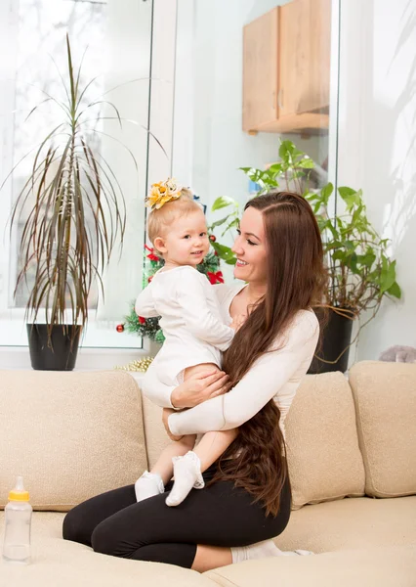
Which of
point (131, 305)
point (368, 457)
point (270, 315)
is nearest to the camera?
point (270, 315)

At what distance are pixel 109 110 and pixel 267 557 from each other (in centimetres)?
204

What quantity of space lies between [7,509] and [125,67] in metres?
2.12

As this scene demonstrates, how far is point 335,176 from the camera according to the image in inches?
142

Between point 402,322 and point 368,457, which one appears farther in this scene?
point 402,322

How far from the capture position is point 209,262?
2.92 m

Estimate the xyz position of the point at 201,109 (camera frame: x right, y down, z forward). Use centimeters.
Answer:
(-3, -83, 344)

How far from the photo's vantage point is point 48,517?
2.21 meters

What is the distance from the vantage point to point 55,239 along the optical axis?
3.02m

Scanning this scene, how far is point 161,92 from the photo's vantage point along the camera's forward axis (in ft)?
10.9

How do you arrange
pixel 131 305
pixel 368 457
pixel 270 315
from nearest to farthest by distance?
pixel 270 315
pixel 368 457
pixel 131 305

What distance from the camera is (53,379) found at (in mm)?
2357

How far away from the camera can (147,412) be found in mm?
2451

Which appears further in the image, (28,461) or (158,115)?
(158,115)

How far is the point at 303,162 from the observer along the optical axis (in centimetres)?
320

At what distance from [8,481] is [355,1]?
8.73 feet

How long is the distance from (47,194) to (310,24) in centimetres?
150

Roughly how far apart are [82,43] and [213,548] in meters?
2.22

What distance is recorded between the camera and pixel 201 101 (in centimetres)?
345

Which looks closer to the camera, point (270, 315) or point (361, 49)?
point (270, 315)

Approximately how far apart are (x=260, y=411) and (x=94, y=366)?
4.47ft

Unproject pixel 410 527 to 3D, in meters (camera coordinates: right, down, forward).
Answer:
(0.60, 0.69, 2.24)

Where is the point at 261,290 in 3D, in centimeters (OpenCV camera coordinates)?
(15, -1, 212)
